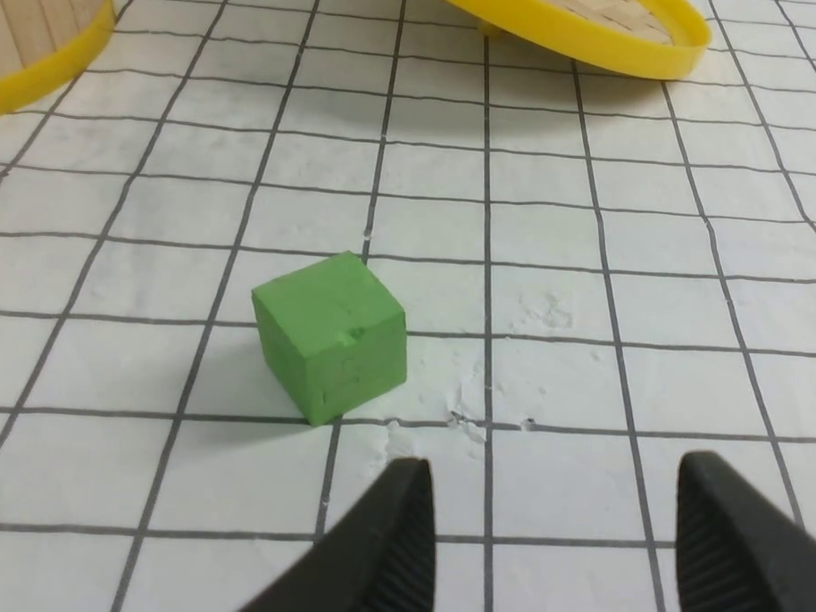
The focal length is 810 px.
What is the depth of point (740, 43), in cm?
47.3
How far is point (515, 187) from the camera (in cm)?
35.2
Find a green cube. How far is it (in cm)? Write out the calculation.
Location: (330, 336)
Edge pixels: (299, 269), (369, 400)
Apparent size = √((369 − 299)² + (400 − 269)²) = 149 px
True size ≈ 4.7 cm
Distance from the camera = focal length × true size / apparent size = 810 × 4.7 / 149 = 25.6 cm
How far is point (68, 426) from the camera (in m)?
0.245
